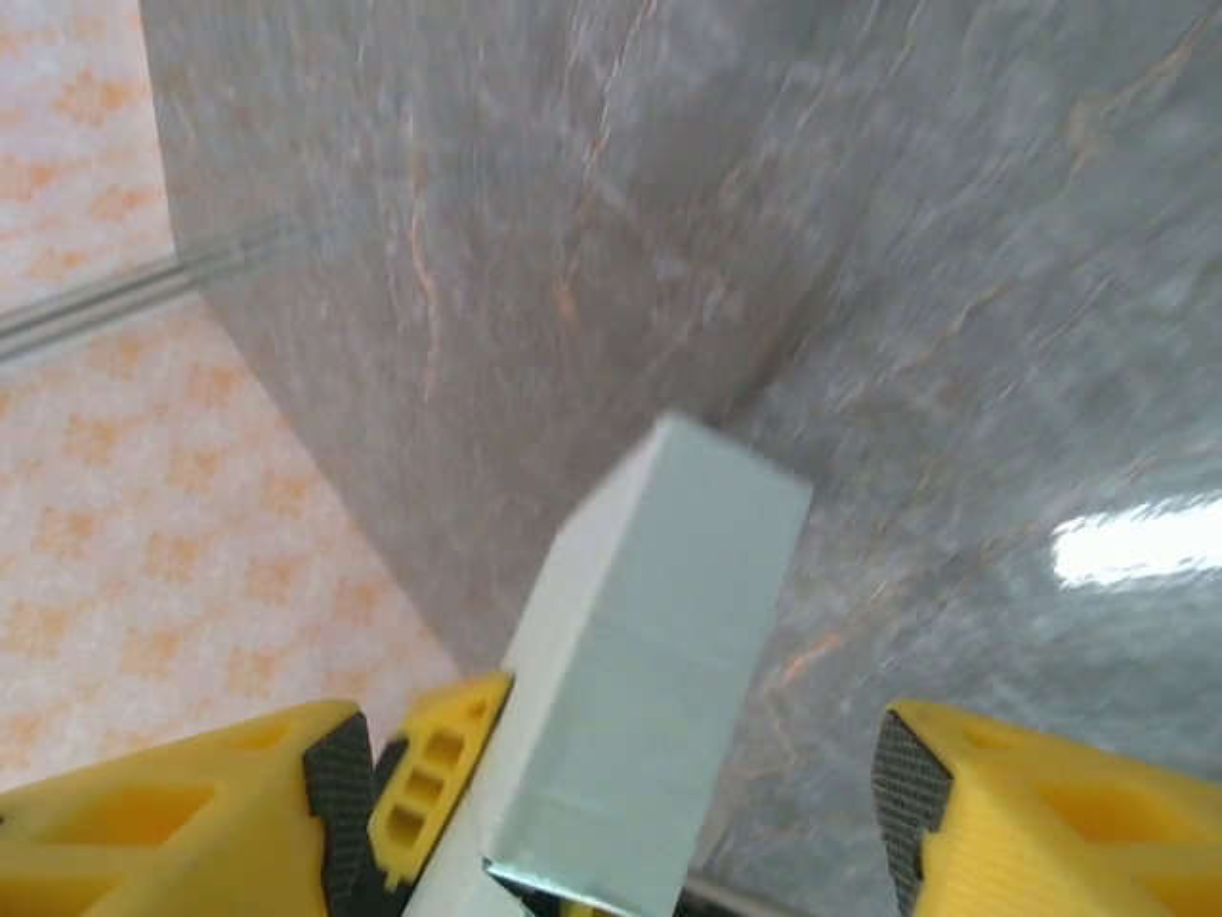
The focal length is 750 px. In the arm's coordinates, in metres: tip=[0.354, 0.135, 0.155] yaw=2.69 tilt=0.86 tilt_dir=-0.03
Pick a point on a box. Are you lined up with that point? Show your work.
Box: at (659, 650)
Where the gripper would land, going straight down: (1084, 310)
Offset right in the picture ≈ -0.022 m
Offset up in the picture ≈ -0.042 m
Picture right, in the arm's axes = (cos(yaw), sin(yaw)) = (cos(2.69), sin(2.69)) = (-0.900, 0.436)
Picture up, in the arm's axes = (-sin(yaw), cos(yaw)) = (-0.436, -0.900)
Move = offset right * picture right + offset up * picture up = -0.022 * (-0.900, 0.436) + (-0.042) * (-0.436, -0.900) = (0.038, 0.028) m
Goal = tip + move = (0.354, 0.135) + (0.038, 0.028) = (0.392, 0.163) m
Length of the move = sqrt(0.038^2 + 0.028^2) = 0.047 m
Lined up (within 0.02 m)? 0.047 >= 0.02, so no
